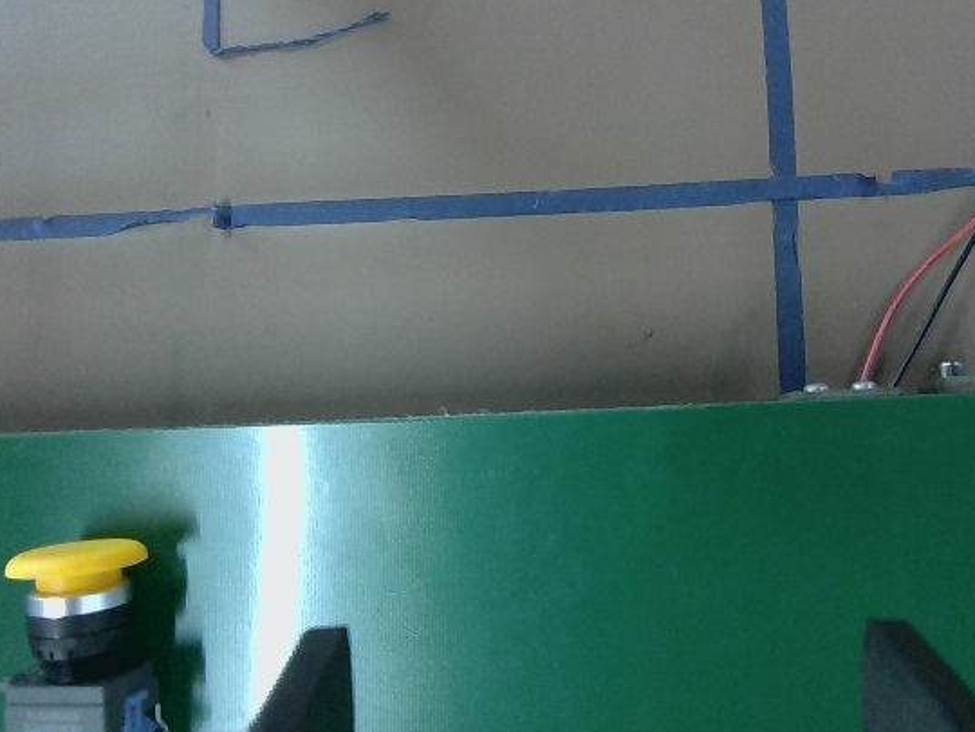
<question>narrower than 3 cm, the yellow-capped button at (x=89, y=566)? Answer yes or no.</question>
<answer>yes</answer>
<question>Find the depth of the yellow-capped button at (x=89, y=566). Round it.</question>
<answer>The camera is separated from the yellow-capped button at (x=89, y=566) by 0.26 m.</answer>
